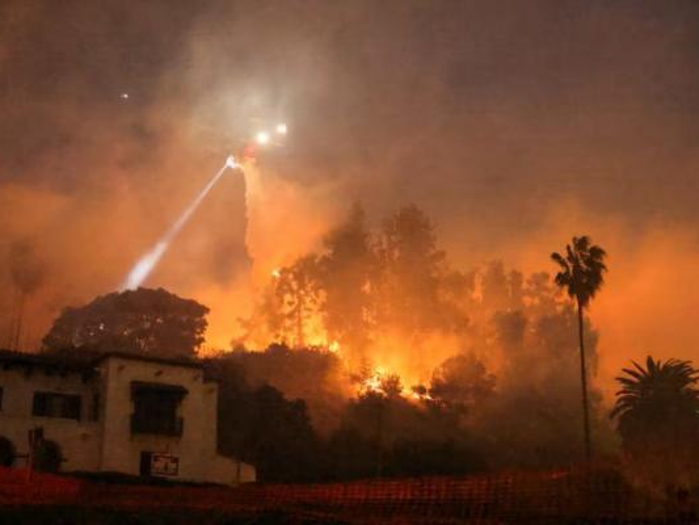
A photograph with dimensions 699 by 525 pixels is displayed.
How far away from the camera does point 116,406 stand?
49.6 meters

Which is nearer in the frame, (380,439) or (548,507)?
(548,507)

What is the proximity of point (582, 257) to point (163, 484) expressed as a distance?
36.6 metres

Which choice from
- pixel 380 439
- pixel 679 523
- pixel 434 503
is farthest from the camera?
pixel 380 439

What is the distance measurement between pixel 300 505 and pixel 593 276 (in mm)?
41127

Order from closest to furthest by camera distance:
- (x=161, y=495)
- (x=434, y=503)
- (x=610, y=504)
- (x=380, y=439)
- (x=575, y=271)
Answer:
(x=610, y=504)
(x=434, y=503)
(x=161, y=495)
(x=575, y=271)
(x=380, y=439)

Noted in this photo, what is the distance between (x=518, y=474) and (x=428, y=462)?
42.1 m

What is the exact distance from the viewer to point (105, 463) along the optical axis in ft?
158

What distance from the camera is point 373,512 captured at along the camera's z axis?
24833 mm

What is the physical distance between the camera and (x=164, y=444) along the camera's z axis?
50996 mm

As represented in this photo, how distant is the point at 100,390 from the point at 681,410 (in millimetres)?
42049

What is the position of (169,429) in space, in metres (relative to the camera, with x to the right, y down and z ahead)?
(-11.77, 10.96, 50.90)

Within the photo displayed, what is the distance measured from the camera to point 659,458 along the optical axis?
35445 mm

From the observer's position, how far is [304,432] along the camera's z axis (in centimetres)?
6853

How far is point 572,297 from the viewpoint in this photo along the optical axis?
204 feet

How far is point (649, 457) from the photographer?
30.0 metres

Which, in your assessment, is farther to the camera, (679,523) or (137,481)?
(137,481)

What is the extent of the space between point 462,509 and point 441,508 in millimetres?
772

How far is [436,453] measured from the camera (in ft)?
214

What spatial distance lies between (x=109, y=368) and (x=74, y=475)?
31.4ft

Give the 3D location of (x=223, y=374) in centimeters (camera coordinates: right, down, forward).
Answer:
(-1241, 1106, 7651)

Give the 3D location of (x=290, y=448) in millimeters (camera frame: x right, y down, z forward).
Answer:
(-5028, 15831, 66048)

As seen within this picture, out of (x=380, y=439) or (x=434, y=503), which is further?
(x=380, y=439)
